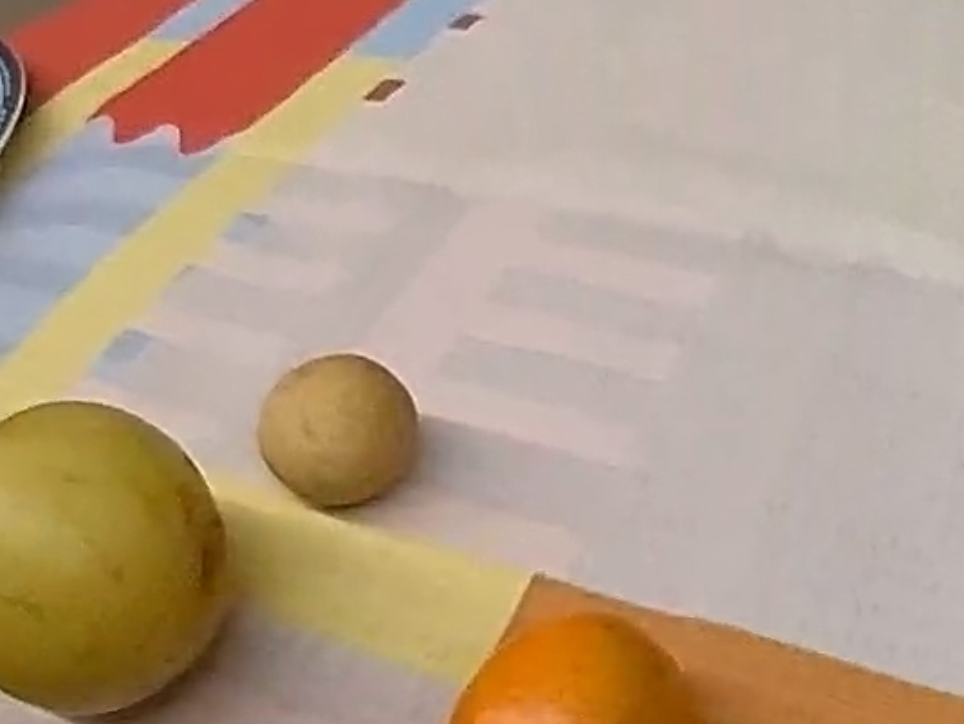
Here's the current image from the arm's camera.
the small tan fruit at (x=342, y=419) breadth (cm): 2.7
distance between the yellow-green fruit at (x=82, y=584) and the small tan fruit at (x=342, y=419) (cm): 5.5
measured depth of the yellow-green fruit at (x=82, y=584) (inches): 5.6
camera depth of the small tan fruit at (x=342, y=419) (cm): 18.2
